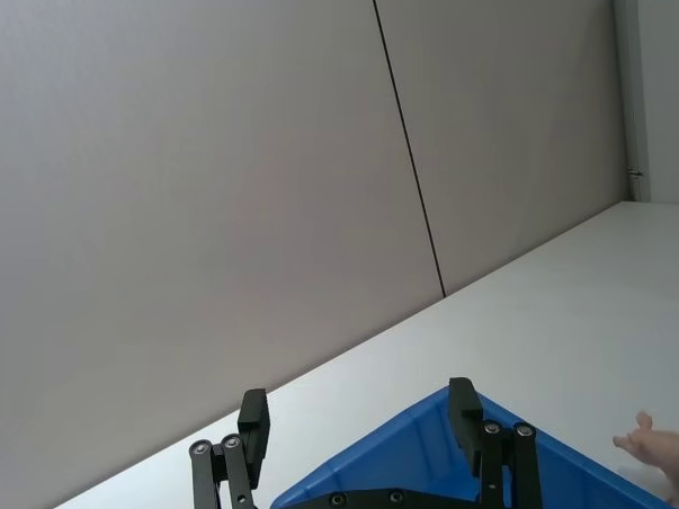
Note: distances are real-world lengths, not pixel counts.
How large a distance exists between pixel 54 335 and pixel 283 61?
372mm

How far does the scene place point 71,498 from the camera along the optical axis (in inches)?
17.93

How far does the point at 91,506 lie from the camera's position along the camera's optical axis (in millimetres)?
428

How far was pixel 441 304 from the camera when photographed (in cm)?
63.6

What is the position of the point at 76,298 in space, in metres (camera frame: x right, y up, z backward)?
(-0.260, -0.044, -0.431)

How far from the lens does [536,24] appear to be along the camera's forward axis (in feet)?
2.134

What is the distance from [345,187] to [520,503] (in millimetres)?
457

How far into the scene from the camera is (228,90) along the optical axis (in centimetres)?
47.1

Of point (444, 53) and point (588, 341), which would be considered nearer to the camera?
point (588, 341)

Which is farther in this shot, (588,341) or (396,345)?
(396,345)

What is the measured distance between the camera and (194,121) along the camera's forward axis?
1.509 ft

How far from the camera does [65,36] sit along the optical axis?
396 millimetres

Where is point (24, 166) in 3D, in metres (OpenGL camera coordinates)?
(-0.288, 0.081, -0.396)

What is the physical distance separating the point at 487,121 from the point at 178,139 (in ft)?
1.409

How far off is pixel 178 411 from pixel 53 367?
137 mm

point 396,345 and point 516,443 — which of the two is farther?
point 396,345

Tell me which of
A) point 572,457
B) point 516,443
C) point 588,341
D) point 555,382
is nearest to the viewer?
point 516,443

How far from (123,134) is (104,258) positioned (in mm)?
124

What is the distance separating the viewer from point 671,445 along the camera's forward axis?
279mm

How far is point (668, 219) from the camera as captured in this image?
2.286ft

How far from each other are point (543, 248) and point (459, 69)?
1.035 ft

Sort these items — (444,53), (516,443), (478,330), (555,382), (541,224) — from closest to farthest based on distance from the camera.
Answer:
(516,443) < (555,382) < (478,330) < (444,53) < (541,224)

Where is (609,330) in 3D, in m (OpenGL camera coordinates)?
(0.293, -0.082, -0.481)
